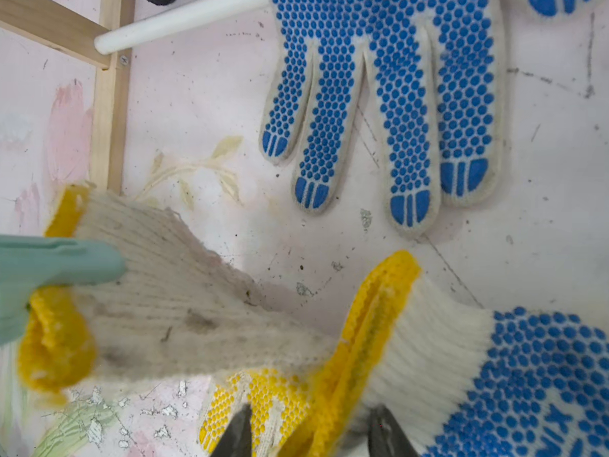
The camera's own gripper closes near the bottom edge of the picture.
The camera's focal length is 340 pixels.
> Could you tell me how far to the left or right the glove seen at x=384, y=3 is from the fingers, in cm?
3.1 to the right
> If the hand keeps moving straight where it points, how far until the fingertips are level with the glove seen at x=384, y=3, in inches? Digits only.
4.2
